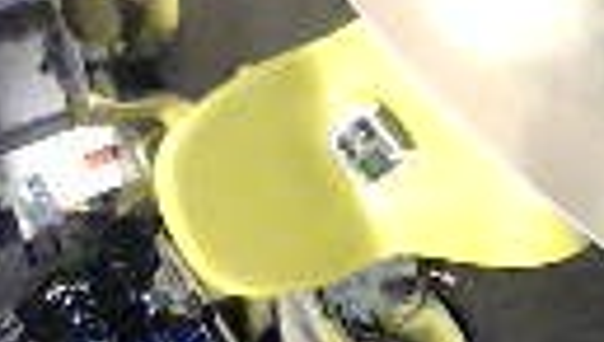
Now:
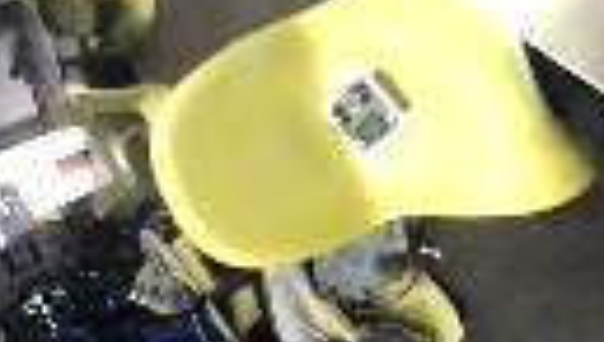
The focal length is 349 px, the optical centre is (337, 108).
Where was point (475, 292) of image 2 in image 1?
[480, 321]
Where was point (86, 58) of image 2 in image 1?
[113, 61]
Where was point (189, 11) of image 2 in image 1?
[213, 20]
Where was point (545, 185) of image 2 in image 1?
[545, 240]
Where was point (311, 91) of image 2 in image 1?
[316, 124]
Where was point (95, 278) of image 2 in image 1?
[118, 269]
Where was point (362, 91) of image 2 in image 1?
[366, 128]
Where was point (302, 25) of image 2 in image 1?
[306, 59]
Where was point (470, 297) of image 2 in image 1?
[475, 324]
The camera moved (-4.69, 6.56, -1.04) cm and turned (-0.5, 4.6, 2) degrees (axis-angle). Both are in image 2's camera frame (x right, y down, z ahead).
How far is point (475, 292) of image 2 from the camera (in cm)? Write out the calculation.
In image 1: (480, 321)
Lens distortion: too large to triangulate
Depth: about 124.4 cm
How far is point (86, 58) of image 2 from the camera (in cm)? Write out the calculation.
In image 1: (113, 61)
Lens distortion: too large to triangulate
Depth: about 271.5 cm
